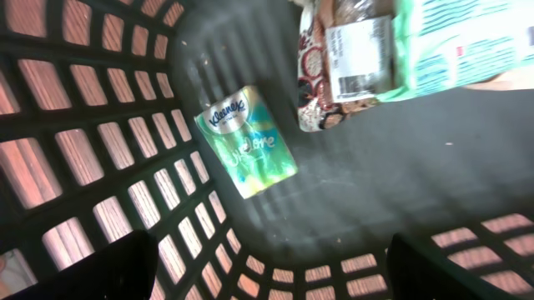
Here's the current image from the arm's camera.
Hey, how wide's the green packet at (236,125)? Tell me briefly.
2.0 inches or so.
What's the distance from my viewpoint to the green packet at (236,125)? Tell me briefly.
Its depth is about 7.8 inches.
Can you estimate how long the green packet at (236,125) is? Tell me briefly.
2.9 inches, roughly.
